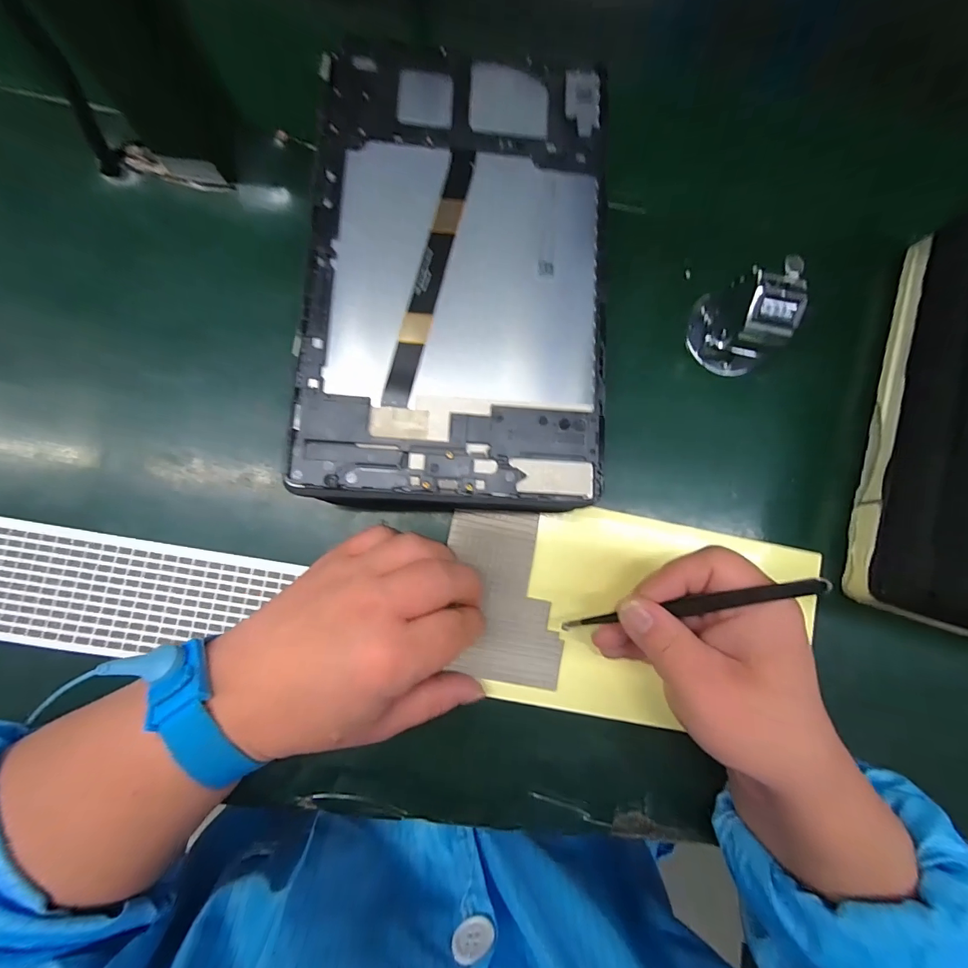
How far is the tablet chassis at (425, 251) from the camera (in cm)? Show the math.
Edges: (444, 52), (444, 508)
Real span parallel to the image plane ≈ 23.3 cm
Apparent span = 508 − 52 = 456 px
Focal length ≈ 420 px
Depth = focal length × real span ÷ apparent span = 420 × 23.3 ÷ 456 = 21.5 cm
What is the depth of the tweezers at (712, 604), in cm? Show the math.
Edges: (562, 629), (828, 581)
Real span parallel to the image plane ≈ 13.3 cm
Apparent span = √((828 − 562)² + (629 − 581)²) = 270 px
Depth = focal length × real span ÷ apparent span = 420 × 13.3 ÷ 270 = 20.7 cm
